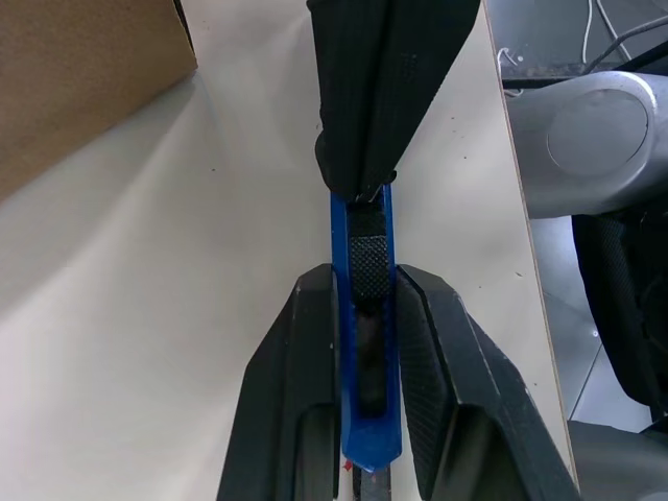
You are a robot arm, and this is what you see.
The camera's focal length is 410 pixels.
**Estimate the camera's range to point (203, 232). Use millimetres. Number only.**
121

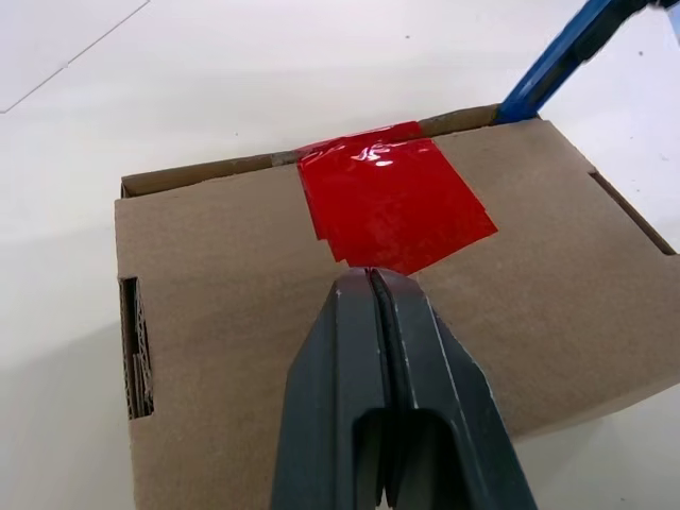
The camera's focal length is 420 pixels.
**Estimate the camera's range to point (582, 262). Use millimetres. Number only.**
119

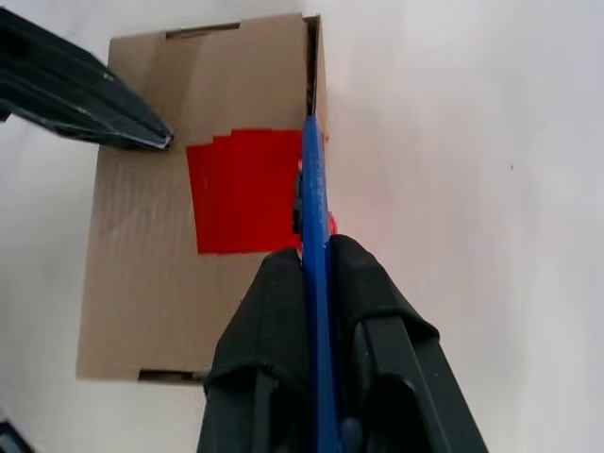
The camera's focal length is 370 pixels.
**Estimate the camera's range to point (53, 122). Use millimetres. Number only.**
123

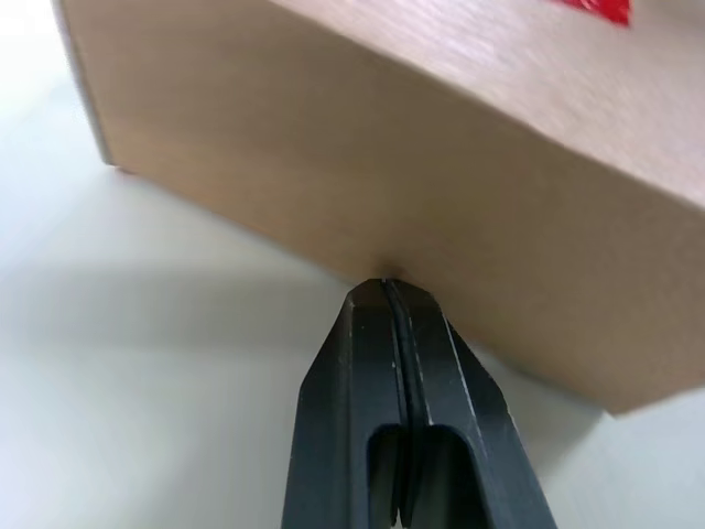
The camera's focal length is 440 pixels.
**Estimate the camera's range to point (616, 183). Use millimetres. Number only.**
60

